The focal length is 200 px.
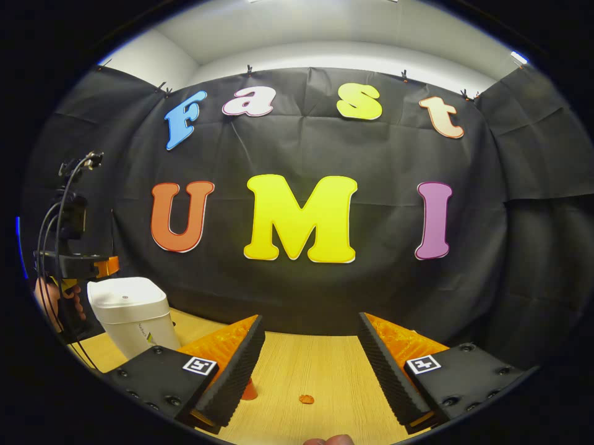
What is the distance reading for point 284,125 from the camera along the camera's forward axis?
68.6 cm

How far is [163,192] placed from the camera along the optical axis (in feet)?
2.313

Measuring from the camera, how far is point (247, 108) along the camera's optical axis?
27.64 inches

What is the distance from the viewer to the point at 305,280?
634 millimetres

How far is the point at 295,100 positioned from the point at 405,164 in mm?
544

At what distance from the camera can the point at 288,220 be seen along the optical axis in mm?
651

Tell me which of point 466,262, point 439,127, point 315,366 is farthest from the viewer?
point 439,127

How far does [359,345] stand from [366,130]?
94.7 cm

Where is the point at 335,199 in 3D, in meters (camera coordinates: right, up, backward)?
(0.124, 0.087, -0.639)

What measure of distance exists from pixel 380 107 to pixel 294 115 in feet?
1.225

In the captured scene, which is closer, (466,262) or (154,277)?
(466,262)

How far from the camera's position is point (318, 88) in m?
0.684

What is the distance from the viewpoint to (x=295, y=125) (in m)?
0.684

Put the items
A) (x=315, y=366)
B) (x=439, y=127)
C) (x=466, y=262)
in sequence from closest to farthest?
(x=315, y=366) → (x=466, y=262) → (x=439, y=127)

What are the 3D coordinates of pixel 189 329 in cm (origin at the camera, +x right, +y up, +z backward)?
(-45.7, -48.5, -60.6)

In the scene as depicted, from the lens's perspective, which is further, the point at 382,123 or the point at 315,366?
the point at 382,123

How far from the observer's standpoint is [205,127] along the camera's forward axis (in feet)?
2.287

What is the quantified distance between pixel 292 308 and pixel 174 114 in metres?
1.177

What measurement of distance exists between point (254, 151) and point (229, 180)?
15.4cm

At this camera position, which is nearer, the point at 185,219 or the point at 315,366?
the point at 315,366

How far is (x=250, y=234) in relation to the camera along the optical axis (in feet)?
2.176

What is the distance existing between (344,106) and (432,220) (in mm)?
620

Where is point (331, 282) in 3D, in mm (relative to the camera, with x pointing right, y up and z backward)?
(113, -226, -626)
